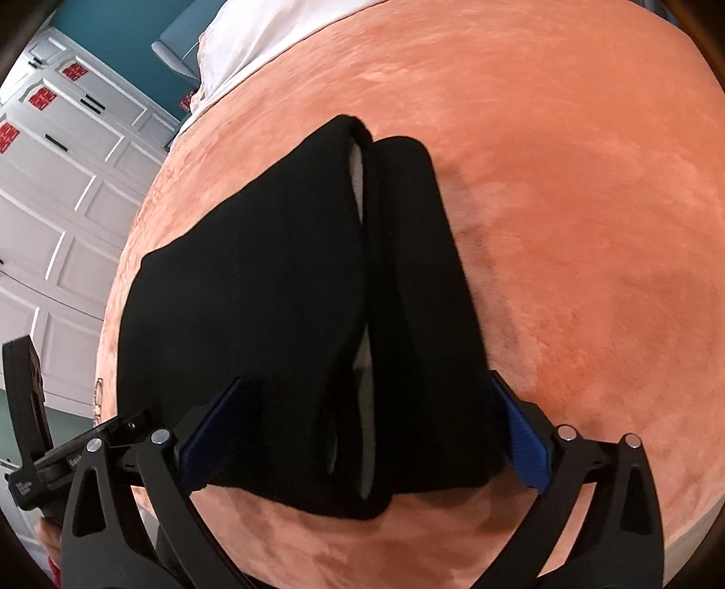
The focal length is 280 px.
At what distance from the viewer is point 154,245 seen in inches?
16.00

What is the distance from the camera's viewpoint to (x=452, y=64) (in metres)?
0.19

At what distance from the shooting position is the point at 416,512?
0.311 feet

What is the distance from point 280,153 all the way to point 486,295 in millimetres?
244

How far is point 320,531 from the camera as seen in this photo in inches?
4.34

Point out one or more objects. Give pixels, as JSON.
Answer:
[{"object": "pants", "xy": [281, 308]}]

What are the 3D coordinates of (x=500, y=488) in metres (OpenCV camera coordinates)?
(0.058, 0.080, 0.084)

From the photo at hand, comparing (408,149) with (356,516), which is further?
(408,149)

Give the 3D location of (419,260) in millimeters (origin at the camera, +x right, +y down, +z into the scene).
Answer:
(25, -15, 116)

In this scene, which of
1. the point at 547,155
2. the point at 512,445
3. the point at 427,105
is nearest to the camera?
the point at 512,445

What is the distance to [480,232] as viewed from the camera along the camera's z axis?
12.6 cm

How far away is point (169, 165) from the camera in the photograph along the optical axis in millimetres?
690

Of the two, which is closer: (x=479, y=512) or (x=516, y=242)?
(x=479, y=512)

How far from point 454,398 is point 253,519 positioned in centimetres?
16.0

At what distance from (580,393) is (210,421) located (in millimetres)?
140

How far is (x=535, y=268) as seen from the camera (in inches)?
4.23

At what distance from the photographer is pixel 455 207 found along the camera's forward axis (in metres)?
0.14

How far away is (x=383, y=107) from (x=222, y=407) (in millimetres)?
244
